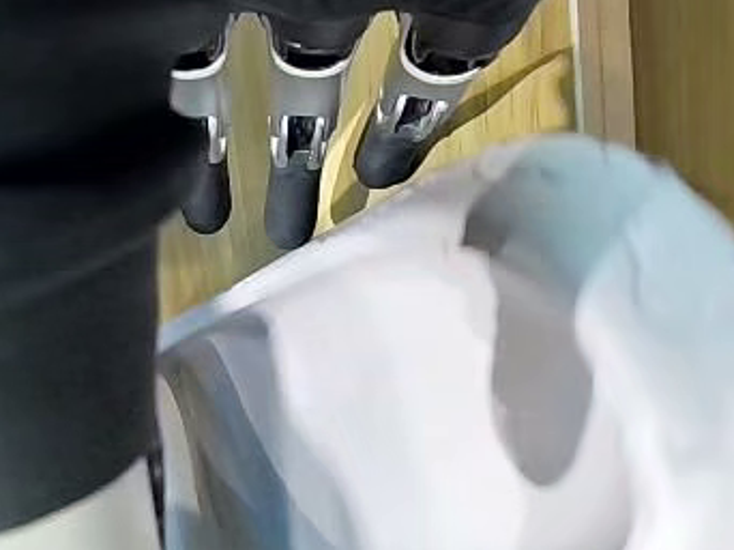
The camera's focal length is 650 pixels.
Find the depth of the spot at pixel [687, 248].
0.124 m
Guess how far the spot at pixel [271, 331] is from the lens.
0.173 m
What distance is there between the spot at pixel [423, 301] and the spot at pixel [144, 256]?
0.097 m
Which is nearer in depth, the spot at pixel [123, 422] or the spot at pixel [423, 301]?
the spot at pixel [123, 422]
